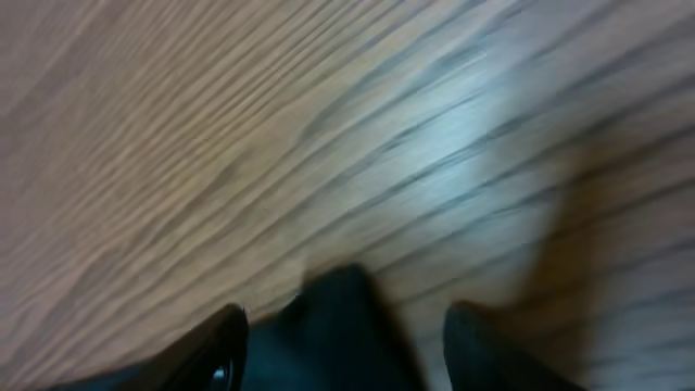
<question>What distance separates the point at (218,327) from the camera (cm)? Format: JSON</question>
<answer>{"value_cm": 7.6}</answer>
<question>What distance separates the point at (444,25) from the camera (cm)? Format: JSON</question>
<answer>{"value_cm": 9.3}</answer>
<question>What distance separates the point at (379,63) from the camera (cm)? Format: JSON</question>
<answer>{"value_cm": 10.2}</answer>
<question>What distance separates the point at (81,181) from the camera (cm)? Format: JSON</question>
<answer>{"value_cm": 17.4}</answer>
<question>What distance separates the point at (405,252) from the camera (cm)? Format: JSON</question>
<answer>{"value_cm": 10.4}</answer>
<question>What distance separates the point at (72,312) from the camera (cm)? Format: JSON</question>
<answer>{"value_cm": 19.1}</answer>
